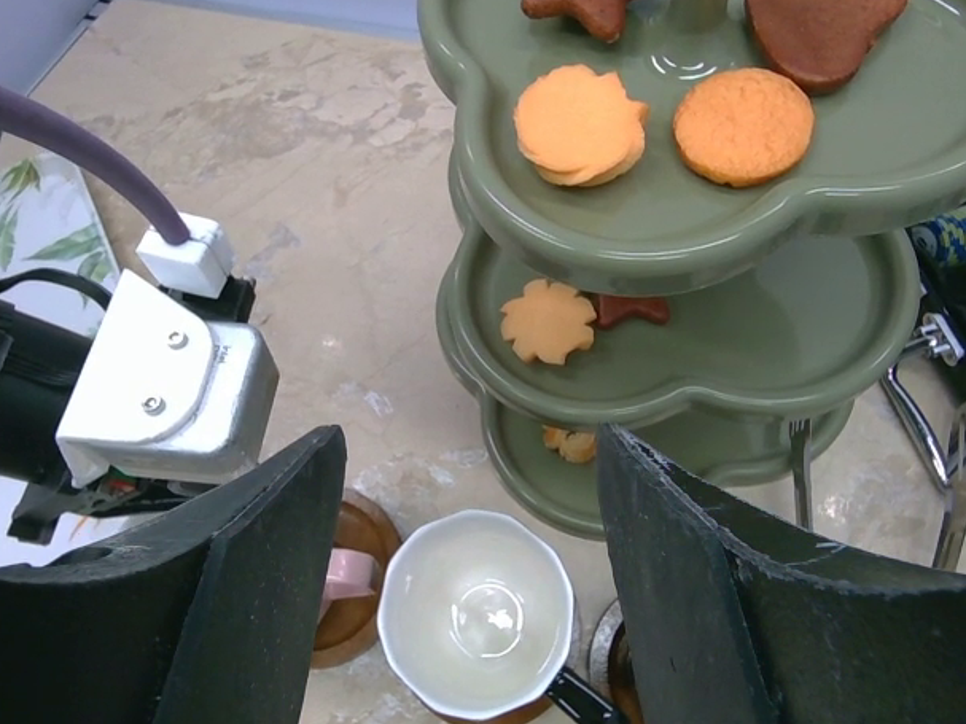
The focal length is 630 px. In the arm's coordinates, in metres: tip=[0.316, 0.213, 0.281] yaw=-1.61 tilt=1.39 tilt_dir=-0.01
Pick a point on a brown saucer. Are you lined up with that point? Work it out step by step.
Brown saucer: at (349, 632)
Where the gripper would land if lowered vertically: (510, 567)
Error right in the image: about -0.102 m
Error up in the image: about -0.018 m
Image right, in the arm's axes = (cos(yaw), sin(yaw)) = (cos(-1.61), sin(-1.61)) = (-0.039, -0.999)
Image up, in the arm's axes = (-sin(yaw), cos(yaw)) = (0.999, -0.039)
Move = error right * image right + error up * image up = -0.102 * (-0.039, -0.999) + (-0.018) * (0.999, -0.039) = (-0.014, 0.103) m
Goal = tip + move = (0.316, 0.213) + (-0.014, 0.103) = (0.302, 0.316) m
Length of the move = sqrt((-0.014)^2 + 0.103^2) = 0.104 m
Lined up (within 0.02 m)? 0.104 >= 0.02, so no
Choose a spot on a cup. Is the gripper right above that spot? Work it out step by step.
Cup: at (476, 608)
Where the gripper would land if lowered vertically: (510, 567)
Error right in the image: about -0.017 m
Error up in the image: about -0.017 m
Image right, in the arm's axes = (cos(yaw), sin(yaw)) = (cos(-1.61), sin(-1.61)) = (-0.039, -0.999)
Image up, in the arm's axes = (-sin(yaw), cos(yaw)) = (0.999, -0.039)
Move = error right * image right + error up * image up = -0.017 * (-0.039, -0.999) + (-0.017) * (0.999, -0.039) = (-0.016, 0.018) m
Goal = tip + move = (0.316, 0.213) + (-0.016, 0.018) = (0.300, 0.231) m
Length of the move = sqrt((-0.016)^2 + 0.018^2) = 0.024 m
Lined up (within 0.02 m)? 0.024 >= 0.02, so no
